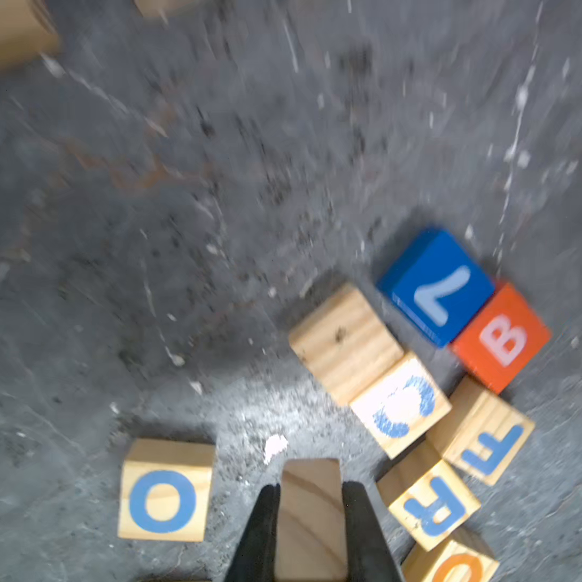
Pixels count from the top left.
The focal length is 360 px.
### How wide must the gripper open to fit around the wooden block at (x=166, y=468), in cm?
3.0

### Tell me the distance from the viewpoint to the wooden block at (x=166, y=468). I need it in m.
0.124

